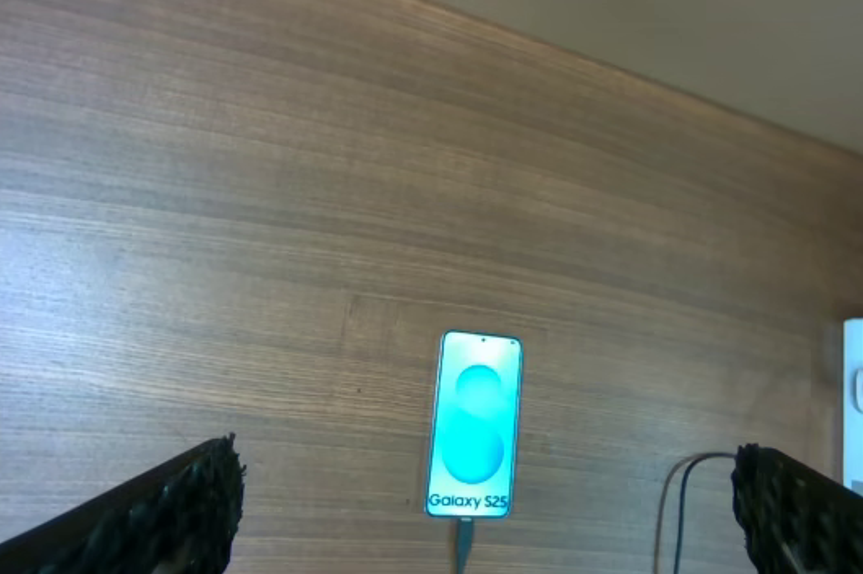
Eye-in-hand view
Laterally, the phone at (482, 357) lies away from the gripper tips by 0.014 metres left.
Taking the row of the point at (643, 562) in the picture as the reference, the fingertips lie above it.
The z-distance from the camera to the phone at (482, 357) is 0.443 metres.
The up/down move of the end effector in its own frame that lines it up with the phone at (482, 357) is 0.178 metres down.
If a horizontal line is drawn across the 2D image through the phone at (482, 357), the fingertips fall below it.
